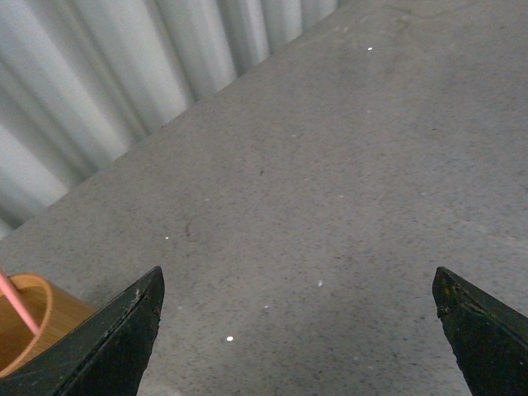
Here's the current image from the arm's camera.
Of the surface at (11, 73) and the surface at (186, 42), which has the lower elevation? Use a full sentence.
Of the surface at (11, 73) and the surface at (186, 42), the surface at (186, 42) is lower.

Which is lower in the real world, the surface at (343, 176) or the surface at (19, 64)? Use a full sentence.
The one that's lower is the surface at (343, 176).

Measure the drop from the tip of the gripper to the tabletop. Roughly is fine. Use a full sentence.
To bring its tips level with the tabletop, the hand must descend 235 mm.

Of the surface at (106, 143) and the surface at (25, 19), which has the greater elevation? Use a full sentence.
Of the surface at (106, 143) and the surface at (25, 19), the surface at (25, 19) is higher.

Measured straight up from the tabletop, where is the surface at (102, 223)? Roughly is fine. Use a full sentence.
The surface at (102, 223) is 0 mm above the tabletop.

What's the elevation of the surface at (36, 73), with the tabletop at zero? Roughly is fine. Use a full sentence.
Measured up from the tabletop, the surface at (36, 73) is at 149 mm.

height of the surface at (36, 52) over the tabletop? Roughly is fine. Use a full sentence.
Measured up from the tabletop, the surface at (36, 52) is at 174 mm.

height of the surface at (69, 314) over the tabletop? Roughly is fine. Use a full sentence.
Measured up from the tabletop, the surface at (69, 314) is at 111 mm.

